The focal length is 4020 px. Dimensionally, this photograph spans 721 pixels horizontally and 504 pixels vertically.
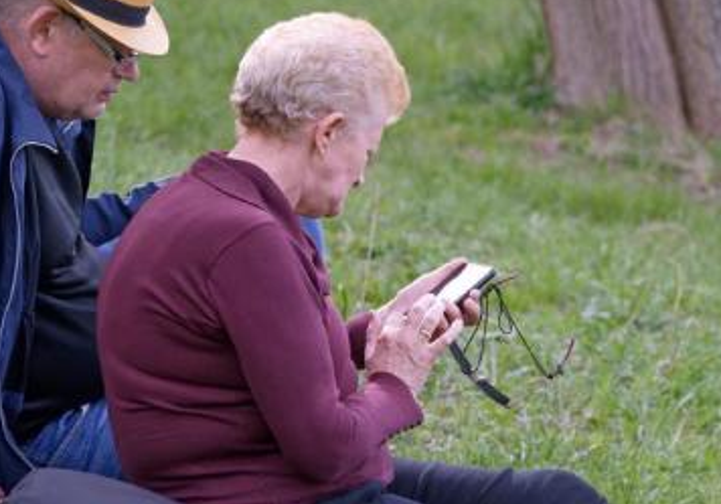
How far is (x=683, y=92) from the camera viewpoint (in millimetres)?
21943

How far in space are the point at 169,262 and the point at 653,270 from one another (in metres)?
8.54

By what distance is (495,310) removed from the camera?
13891mm

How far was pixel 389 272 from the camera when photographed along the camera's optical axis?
568 inches

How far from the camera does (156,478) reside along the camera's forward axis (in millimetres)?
7810

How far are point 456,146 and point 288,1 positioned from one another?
522cm

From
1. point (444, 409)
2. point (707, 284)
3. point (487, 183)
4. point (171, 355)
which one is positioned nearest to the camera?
point (171, 355)

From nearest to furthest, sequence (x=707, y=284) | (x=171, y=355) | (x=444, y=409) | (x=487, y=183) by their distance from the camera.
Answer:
(x=171, y=355)
(x=444, y=409)
(x=707, y=284)
(x=487, y=183)

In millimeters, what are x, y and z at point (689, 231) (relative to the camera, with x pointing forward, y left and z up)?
(18790, -1536, 94)

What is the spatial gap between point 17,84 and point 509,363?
4828 millimetres

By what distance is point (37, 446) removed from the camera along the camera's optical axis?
8711mm

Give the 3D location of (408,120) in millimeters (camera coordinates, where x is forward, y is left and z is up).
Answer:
(21873, -259, 715)

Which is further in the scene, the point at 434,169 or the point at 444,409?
the point at 434,169

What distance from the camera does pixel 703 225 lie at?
1913 cm

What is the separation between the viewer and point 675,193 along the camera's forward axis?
2004 cm

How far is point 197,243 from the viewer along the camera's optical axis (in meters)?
7.50

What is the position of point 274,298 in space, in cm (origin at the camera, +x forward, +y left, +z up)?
(741, 16, -9)

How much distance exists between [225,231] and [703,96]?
1451cm

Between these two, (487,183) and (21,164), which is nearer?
(21,164)

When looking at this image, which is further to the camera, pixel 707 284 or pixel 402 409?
pixel 707 284

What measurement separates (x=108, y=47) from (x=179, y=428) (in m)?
1.04

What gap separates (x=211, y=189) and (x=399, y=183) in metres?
10.8

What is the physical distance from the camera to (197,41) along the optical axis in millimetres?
23423
